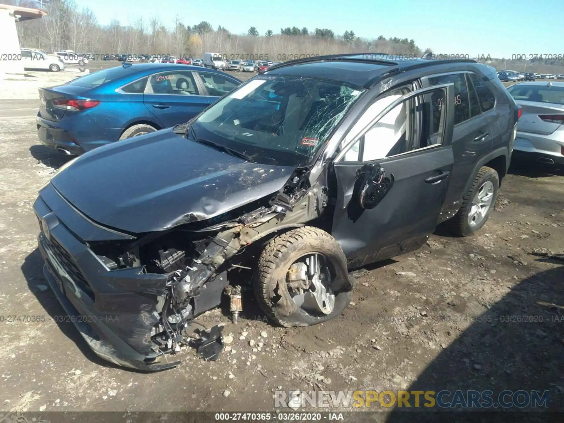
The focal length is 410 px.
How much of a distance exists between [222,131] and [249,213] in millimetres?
1171

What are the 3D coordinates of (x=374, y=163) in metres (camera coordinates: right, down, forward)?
(0.72, -0.38, 3.25)

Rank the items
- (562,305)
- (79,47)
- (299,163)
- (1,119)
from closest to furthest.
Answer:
(299,163), (562,305), (1,119), (79,47)

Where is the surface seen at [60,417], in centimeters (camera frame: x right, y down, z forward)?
(-129, 120, 240)

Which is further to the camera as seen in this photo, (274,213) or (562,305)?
(562,305)

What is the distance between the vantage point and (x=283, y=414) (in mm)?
2512

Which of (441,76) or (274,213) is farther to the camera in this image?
(441,76)

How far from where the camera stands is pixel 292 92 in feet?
12.2

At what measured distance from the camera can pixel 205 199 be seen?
2.69 metres

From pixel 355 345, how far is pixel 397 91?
6.93ft

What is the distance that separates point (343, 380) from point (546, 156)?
20.8ft

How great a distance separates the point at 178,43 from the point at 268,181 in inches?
3173

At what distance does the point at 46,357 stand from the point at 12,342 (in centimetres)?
34

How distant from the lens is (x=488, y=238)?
5.04 meters

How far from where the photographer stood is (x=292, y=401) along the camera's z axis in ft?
8.54

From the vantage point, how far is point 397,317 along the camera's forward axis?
348cm

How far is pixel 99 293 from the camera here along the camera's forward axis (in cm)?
250

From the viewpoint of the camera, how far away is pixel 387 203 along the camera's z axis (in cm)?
337

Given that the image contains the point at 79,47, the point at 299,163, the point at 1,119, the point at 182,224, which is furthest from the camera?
the point at 79,47

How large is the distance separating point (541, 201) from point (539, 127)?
1.55 m

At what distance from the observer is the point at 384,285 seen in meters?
3.93

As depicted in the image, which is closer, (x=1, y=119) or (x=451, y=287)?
(x=451, y=287)

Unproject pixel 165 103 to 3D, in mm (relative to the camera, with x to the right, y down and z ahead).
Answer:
(-1835, -1701, 6512)
